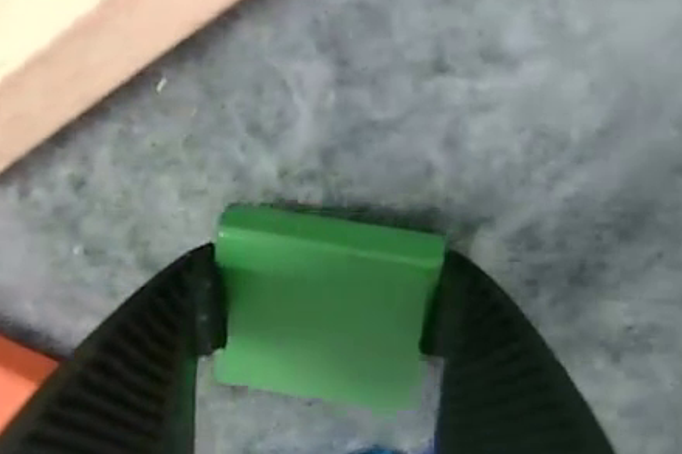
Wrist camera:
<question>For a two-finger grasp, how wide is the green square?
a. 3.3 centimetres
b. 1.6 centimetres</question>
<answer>a</answer>
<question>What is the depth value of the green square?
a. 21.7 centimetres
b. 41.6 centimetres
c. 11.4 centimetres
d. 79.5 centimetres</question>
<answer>c</answer>
